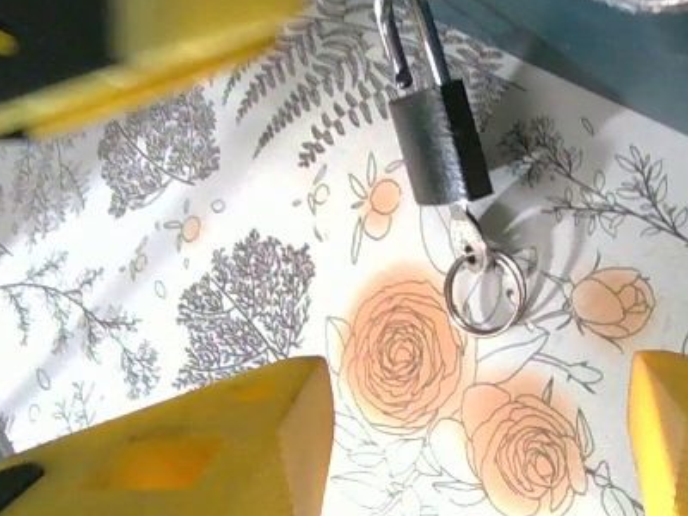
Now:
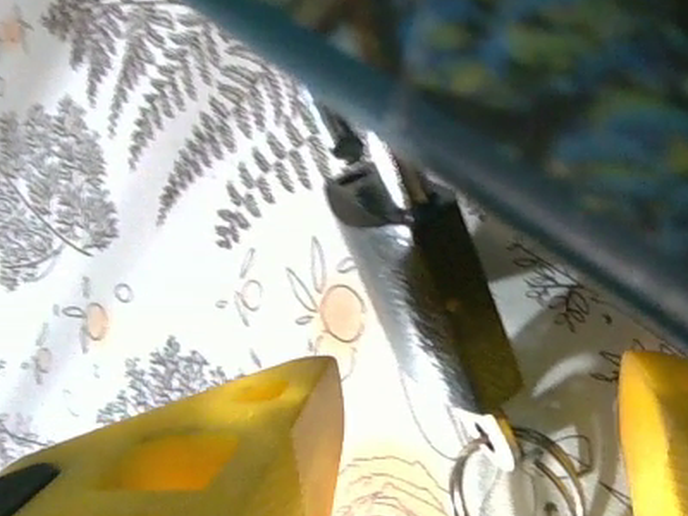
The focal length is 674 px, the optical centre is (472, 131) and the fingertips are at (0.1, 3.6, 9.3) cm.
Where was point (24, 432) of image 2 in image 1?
[114, 317]
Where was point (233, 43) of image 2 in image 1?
[327, 39]
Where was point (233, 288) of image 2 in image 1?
[306, 191]
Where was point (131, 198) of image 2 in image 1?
[234, 142]
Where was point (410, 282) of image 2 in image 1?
[430, 126]
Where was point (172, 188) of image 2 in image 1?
[269, 132]
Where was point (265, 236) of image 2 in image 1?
[335, 156]
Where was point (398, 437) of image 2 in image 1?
[414, 267]
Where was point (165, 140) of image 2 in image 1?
[267, 102]
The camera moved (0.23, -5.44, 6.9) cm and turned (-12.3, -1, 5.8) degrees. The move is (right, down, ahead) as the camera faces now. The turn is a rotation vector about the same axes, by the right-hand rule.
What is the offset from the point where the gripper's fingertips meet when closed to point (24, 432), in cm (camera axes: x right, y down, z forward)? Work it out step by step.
In image 1: (114, 317)
Lens distortion: small
Corrected for the turn = (114, 317) rotated by (12.3, 1, -5.8) degrees = (155, 200)
Disparity in y = 200 - 432 = -232 px
Pixels from centre = 200 - 131 = 69 px
Depth = (focal length * move down - pixels from centre * move ahead) / disparity = (674 * (-5.44) - 69 * 6.9) / (-232) = (-3666.56 - 476.1) / (-232) = -4142.66 / (-232) = 17.9 cm
Right of the camera ≈ -12.1 cm
Down from the camera ≈ 8.1 cm
Offset = (right, down, depth) - fingertips = (-12.1, 8.1, 17.9) - (0.1, 3.6, 9.3) = (-12.2, 4.5, 8.6) cm
Is that point where the fingertips would close? no
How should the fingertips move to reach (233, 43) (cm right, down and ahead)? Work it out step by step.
In image 1: (327, 39)
Lens distortion: small
Corrected for the turn = (327, 39) rotated by (12.3, 1, -5.8) degrees = (316, -99)
Disparity in y = -99 - 43 = -142 px
Pixels from centre = -99 - 131 = -230 px
Depth = (focal length * move down - pixels from centre * move ahead) / disparity = (674 * (-5.44) - (-230) * 6.9) / (-142) = (-3666.56 - (-1587)) / (-142) = -2079.56 / (-142) = 14.6 cm
Right of the camera = (x - centre x) * depth / focal length = (233 - 472) * 14.6 / 674 = -5.2 cm
Down from the camera = (y - centre y) * depth / focal length = (43 - 131) * 14.6 / 674 = -1.9 cm
Offset = (right, down, depth) - fingertips = (-5.2, -1.9, 14.6) - (0.1, 3.6, 9.3) = (-5.3, -5.5, 5.3) cm
Is that point where the fingertips would close? no
